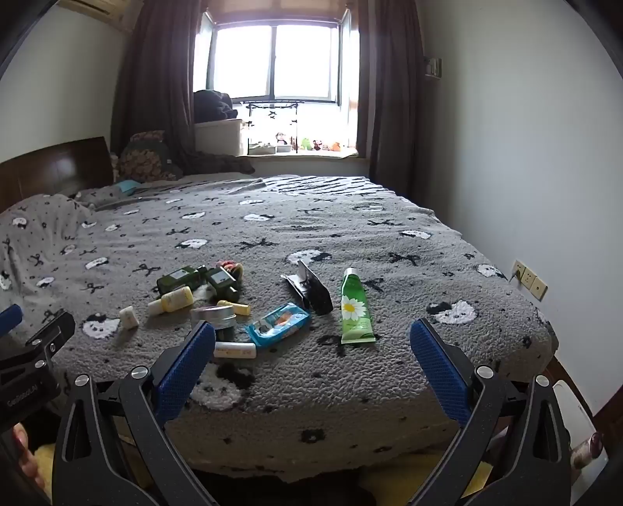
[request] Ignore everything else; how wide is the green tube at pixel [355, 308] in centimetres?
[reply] Close to 4.4 cm.
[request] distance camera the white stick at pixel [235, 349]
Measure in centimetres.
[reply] That's 26.7 cm.
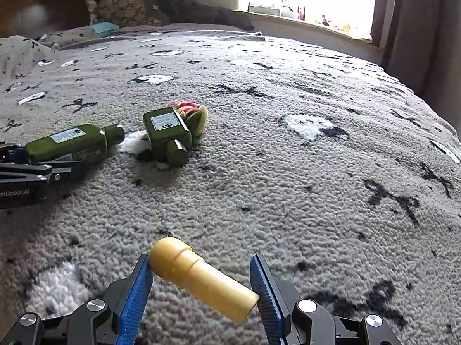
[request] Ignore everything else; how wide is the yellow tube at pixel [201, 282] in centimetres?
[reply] Close to 1.6 cm.
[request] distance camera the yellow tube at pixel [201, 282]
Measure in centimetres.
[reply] That's 10.0 cm.
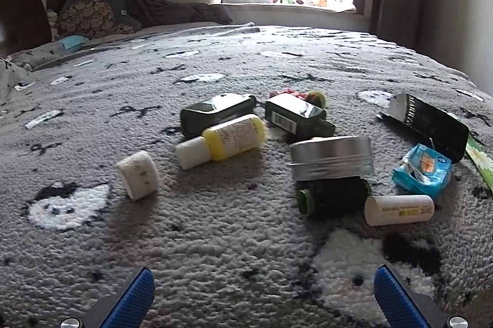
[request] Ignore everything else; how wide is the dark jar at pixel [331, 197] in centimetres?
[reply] Close to 2.7 cm.
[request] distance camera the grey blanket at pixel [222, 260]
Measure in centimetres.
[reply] That's 15.9 cm.
